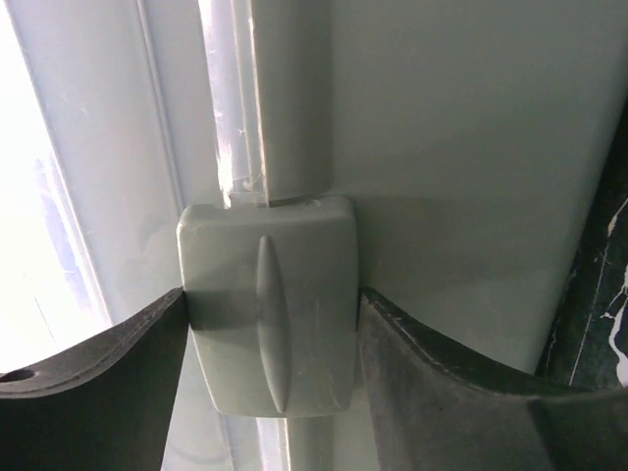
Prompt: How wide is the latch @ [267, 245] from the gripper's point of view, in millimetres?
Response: Probably around 54 millimetres.

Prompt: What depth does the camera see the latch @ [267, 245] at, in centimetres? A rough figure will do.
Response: It's 13 centimetres away.

